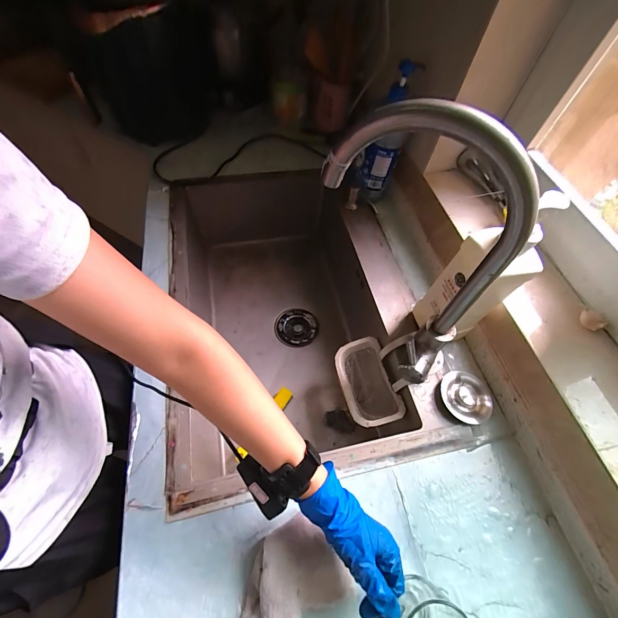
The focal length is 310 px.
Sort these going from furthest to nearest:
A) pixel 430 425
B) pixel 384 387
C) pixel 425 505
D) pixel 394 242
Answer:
pixel 394 242 → pixel 384 387 → pixel 430 425 → pixel 425 505

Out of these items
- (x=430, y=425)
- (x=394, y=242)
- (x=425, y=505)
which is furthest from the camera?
(x=394, y=242)

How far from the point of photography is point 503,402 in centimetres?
49.4

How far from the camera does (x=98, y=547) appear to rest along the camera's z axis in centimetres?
41.1

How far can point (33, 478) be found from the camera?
0.969ft

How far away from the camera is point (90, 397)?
0.388 metres

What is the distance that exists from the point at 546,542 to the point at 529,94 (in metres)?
0.703

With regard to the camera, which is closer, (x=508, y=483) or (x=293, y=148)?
(x=508, y=483)

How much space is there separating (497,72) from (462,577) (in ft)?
2.434

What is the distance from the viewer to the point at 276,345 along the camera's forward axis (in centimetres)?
75.9

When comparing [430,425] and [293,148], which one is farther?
[293,148]

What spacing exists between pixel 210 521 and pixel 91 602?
25.3cm

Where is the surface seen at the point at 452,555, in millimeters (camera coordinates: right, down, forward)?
(188, 323, 402)

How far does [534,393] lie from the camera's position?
454 millimetres

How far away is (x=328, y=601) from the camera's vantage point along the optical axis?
1.187ft

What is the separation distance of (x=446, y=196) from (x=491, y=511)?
1.756 ft

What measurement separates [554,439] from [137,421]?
1.989 feet

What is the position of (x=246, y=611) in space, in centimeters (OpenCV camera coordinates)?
(-7.2, 35.0, 35.6)

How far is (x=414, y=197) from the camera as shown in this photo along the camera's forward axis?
0.654m

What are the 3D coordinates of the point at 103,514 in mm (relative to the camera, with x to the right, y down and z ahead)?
(-283, 284, 423)

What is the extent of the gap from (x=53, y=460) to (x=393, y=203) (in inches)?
27.89

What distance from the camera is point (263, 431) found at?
297 millimetres

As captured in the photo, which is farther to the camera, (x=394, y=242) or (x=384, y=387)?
(x=394, y=242)
